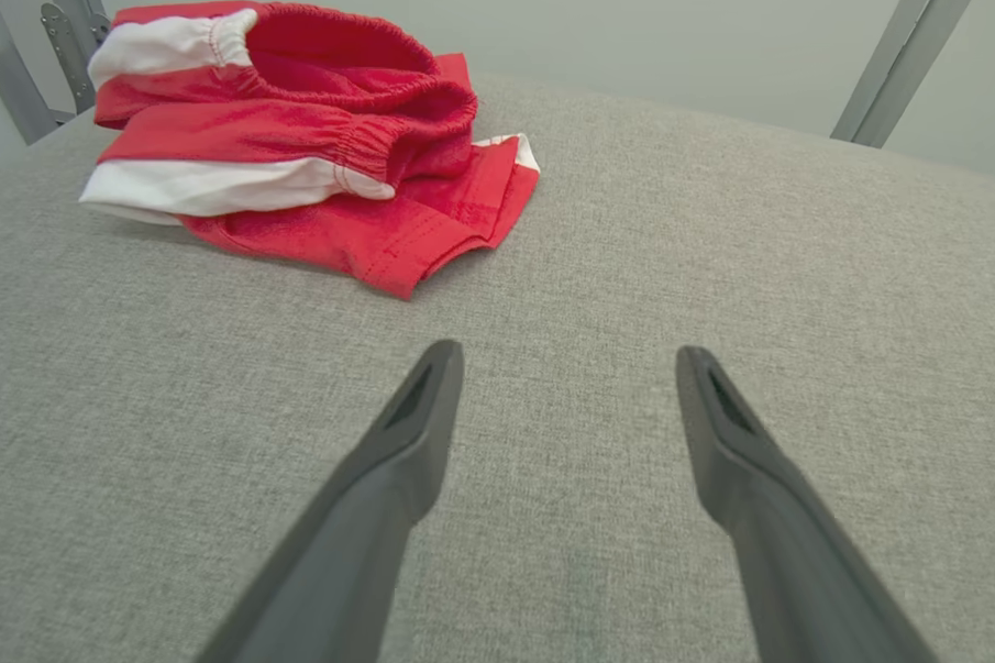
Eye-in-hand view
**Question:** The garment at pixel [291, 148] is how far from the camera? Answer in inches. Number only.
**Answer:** 7.5

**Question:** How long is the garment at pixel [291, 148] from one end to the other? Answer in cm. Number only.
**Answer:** 19.9

